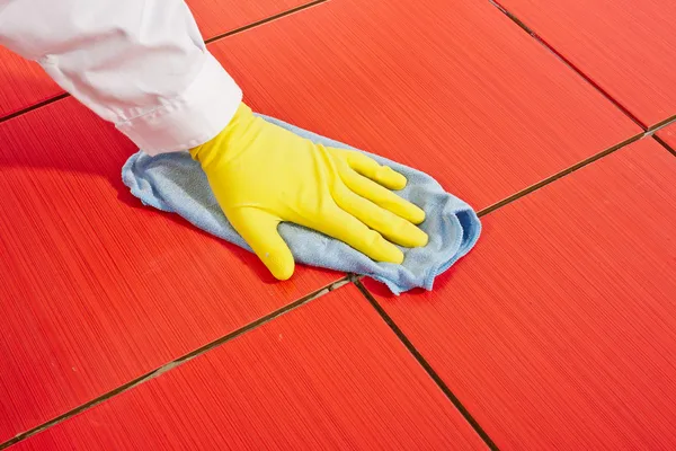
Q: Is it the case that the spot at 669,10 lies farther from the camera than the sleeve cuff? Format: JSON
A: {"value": true}
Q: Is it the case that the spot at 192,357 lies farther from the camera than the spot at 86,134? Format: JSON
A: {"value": false}
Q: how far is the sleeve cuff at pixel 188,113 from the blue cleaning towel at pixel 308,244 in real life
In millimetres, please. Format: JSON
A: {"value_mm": 144}
